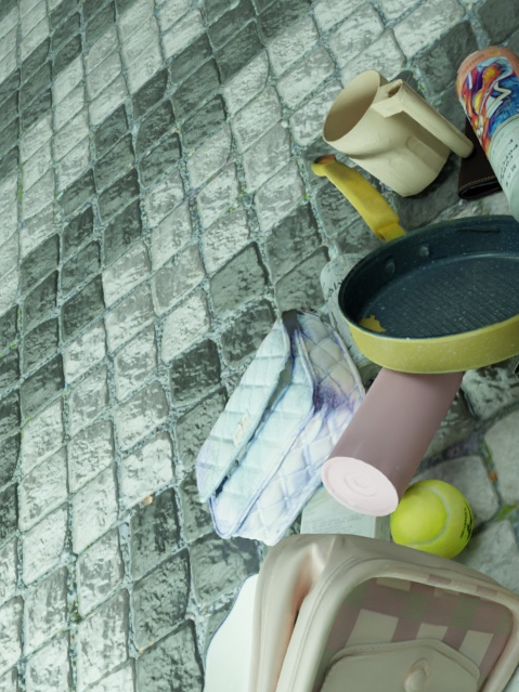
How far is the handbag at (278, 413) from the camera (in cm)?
89.1
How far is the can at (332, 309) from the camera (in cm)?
93.7
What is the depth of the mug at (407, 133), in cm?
97.7
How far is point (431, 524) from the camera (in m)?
0.751
